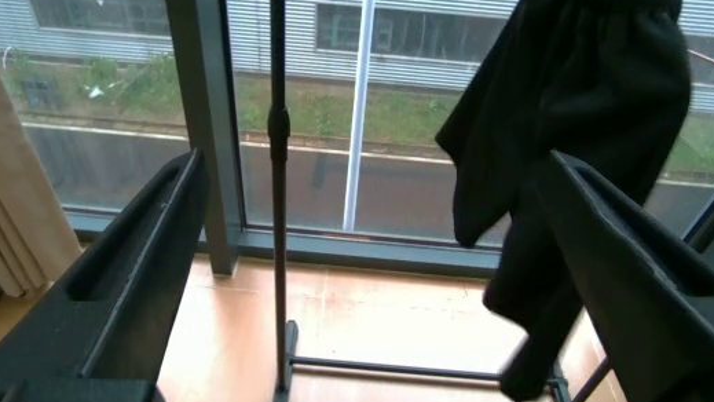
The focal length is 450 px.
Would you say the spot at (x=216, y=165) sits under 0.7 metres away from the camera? No
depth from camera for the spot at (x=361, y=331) 1.33 metres
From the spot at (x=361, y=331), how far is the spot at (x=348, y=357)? 0.09 metres
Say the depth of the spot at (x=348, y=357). 1.27 metres
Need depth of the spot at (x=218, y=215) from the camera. 1.28 metres
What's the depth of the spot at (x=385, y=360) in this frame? 1.27 metres
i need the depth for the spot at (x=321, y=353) 1.27 metres
